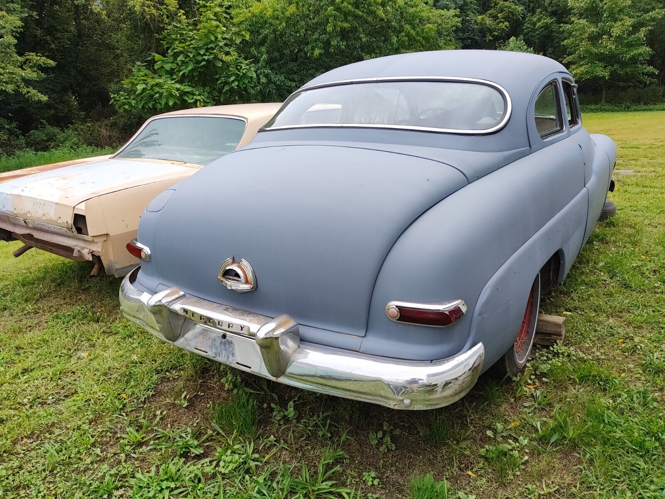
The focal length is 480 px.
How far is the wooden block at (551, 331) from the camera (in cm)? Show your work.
Endpoints: (549, 314), (549, 346)
Real size: about 17.6 cm
Size in pixels = 346 - 314 = 32 px
Depth = focal length * real size / size in pixels = 480 * 17.6 / 32 = 264.0 cm
